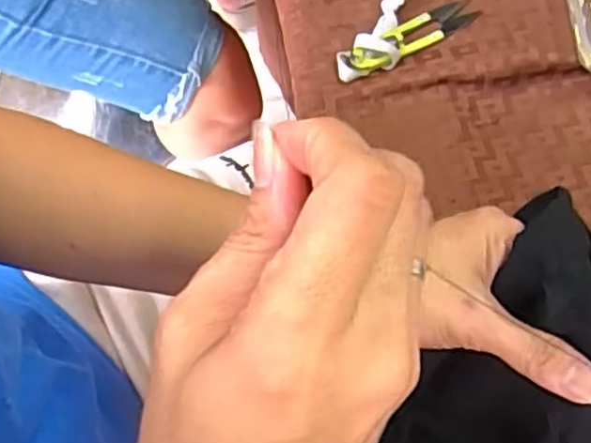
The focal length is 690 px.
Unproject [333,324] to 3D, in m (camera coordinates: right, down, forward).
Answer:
(0.009, 0.023, 0.159)

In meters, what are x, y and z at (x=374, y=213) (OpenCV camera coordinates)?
(0.019, -0.002, 0.160)

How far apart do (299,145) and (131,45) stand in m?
0.55

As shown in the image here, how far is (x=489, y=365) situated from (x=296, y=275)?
20.7 cm

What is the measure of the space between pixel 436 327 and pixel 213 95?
48.7 centimetres

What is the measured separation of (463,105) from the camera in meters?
0.47

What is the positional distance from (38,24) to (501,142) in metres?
0.45

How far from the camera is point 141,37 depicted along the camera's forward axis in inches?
26.76

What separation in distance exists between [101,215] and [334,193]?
0.21m

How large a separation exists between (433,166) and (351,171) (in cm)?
29.9

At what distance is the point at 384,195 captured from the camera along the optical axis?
161 mm

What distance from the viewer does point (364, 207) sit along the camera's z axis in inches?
6.27

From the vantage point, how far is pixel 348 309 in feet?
0.53

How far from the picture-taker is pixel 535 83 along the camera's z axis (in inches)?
18.73

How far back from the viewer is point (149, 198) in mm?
341

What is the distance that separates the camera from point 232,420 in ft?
0.55

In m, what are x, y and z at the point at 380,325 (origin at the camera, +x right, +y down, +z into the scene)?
(0.021, 0.025, 0.167)

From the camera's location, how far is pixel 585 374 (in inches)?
11.28
